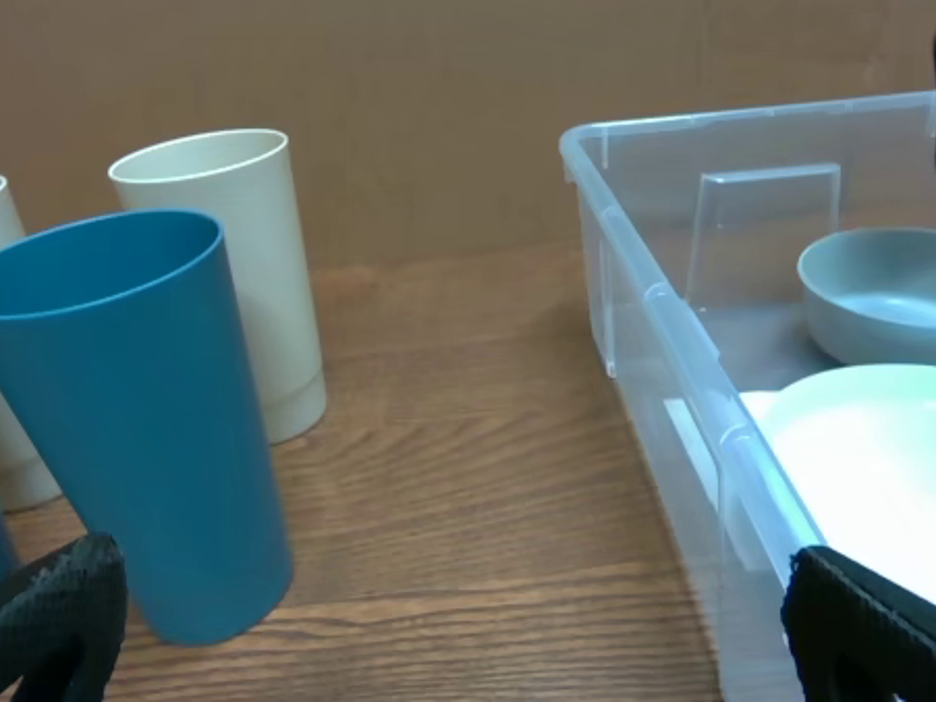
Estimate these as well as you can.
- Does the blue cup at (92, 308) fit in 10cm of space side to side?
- Yes.
